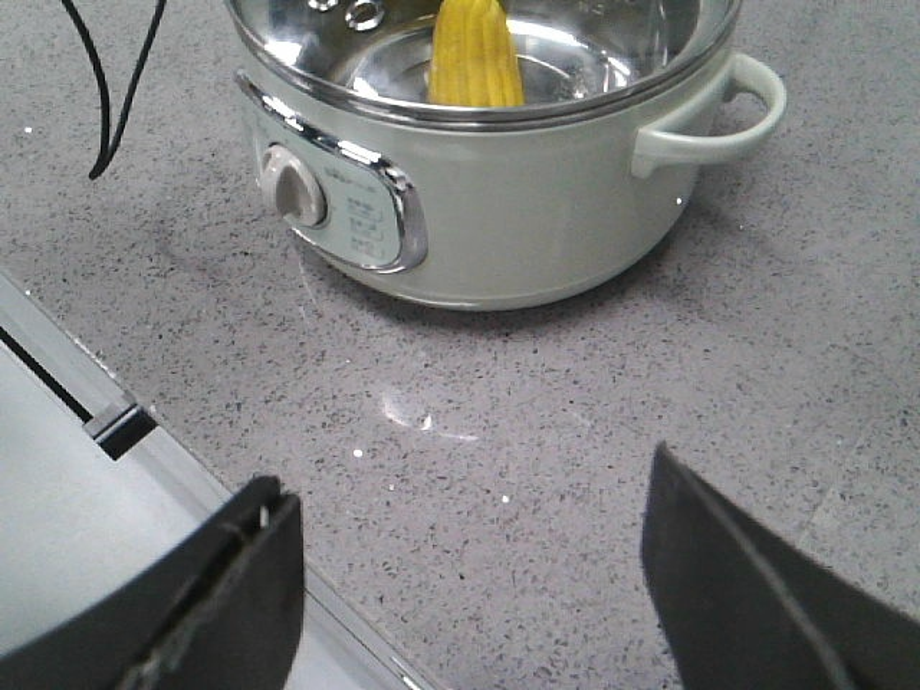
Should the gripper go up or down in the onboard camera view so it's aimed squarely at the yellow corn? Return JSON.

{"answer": "up"}

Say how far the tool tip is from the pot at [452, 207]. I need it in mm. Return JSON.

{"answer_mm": 199}

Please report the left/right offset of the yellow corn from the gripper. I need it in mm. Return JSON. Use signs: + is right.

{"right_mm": 5}

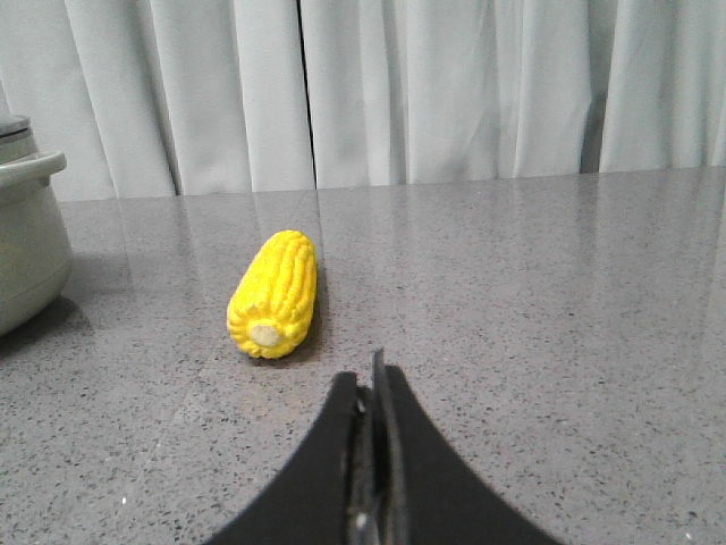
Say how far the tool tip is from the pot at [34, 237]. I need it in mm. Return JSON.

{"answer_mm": 357}

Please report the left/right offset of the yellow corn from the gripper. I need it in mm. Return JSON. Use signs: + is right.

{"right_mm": -55}

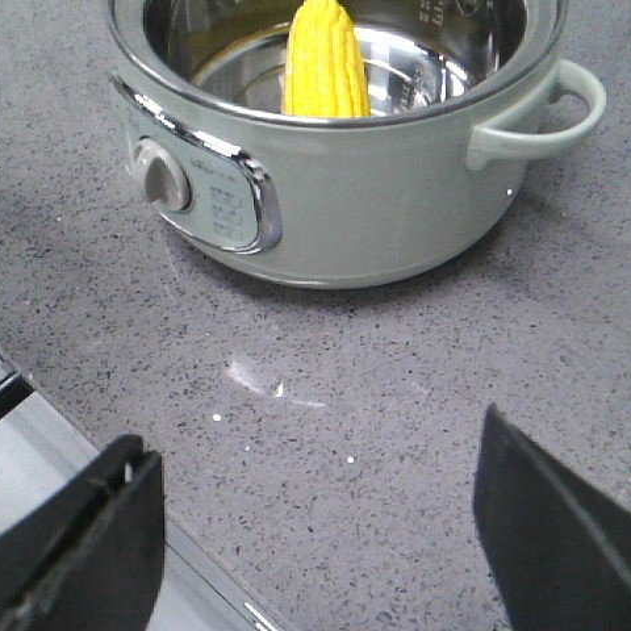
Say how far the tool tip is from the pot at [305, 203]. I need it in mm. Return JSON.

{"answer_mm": 204}

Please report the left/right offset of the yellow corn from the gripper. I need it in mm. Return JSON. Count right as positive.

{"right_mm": 6}

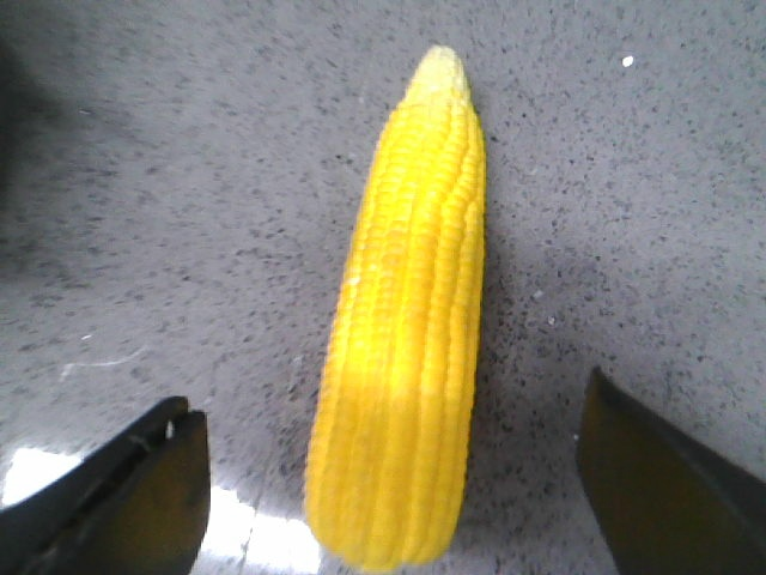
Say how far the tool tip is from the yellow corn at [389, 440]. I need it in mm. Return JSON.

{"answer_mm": 59}

